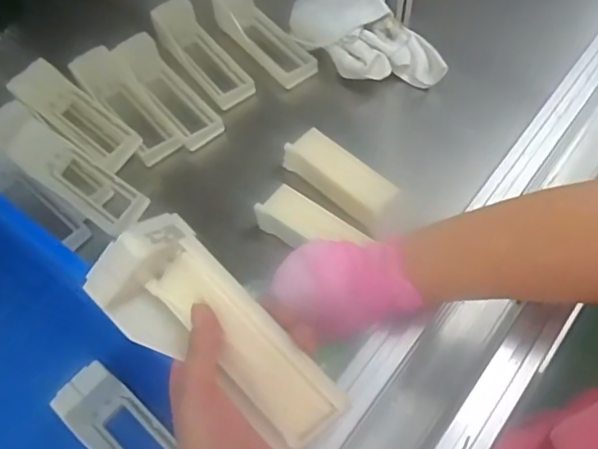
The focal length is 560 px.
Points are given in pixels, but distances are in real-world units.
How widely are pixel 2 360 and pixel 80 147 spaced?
237 mm

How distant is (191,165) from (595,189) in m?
0.440

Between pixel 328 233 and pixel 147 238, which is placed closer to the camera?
pixel 147 238

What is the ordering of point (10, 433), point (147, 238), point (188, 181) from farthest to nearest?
point (188, 181), point (10, 433), point (147, 238)

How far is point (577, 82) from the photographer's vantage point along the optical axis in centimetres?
52.4

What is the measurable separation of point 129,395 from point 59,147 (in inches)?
11.47

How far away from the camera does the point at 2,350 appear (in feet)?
1.863

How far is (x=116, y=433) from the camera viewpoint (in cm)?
49.7

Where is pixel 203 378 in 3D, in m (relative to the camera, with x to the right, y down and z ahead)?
(-0.053, 0.085, 0.313)

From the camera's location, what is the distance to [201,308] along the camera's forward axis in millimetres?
326

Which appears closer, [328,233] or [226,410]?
[226,410]

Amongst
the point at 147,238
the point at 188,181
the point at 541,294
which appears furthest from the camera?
the point at 188,181

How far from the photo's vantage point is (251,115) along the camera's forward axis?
0.695 meters

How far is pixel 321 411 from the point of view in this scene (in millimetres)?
313

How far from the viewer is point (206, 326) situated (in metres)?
0.323

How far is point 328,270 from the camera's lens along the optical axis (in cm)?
39.8

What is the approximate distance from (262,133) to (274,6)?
39.3 cm

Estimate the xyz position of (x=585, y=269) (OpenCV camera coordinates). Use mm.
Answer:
(174, 27, 342)

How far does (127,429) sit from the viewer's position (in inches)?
19.58

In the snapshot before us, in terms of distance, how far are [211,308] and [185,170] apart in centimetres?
35.9

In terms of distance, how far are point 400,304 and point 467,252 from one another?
57 millimetres

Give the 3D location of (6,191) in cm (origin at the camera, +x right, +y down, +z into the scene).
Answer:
(-32.8, -3.7, 63.2)

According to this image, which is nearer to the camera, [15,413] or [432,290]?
[432,290]
